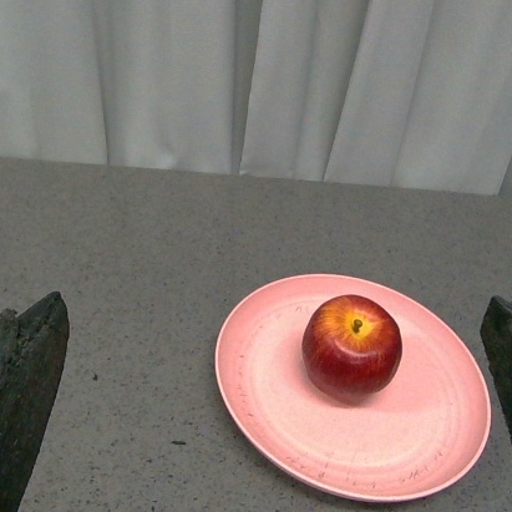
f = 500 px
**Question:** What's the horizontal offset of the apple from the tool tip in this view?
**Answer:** Estimate: 8.6 centimetres to the right.

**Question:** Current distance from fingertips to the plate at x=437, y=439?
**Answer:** Roughly 35.7 centimetres.

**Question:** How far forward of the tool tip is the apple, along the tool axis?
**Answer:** 20.2 centimetres ahead.

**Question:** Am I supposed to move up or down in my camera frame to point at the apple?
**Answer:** Go down.

